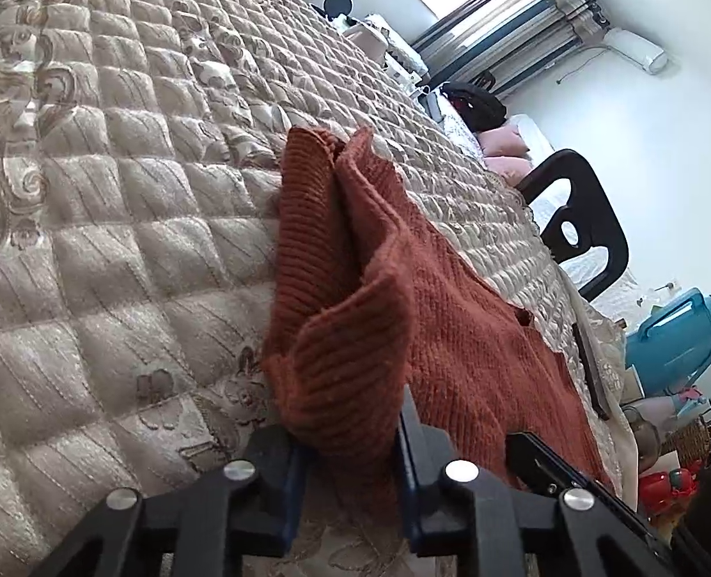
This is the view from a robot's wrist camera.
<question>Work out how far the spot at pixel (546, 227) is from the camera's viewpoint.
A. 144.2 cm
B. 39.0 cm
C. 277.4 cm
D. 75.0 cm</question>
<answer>D. 75.0 cm</answer>
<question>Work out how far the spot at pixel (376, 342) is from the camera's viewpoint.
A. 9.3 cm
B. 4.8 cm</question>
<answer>A. 9.3 cm</answer>
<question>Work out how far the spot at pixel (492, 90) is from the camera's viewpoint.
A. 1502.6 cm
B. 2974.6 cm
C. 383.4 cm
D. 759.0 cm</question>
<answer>C. 383.4 cm</answer>
